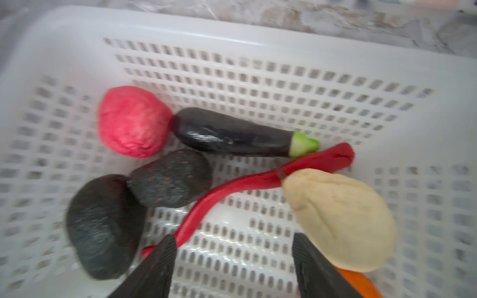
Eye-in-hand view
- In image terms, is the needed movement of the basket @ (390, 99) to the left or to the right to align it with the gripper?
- left
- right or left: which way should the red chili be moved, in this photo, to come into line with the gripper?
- left
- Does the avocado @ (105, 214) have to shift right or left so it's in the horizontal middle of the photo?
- right
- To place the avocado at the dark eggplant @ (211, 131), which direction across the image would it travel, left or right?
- right
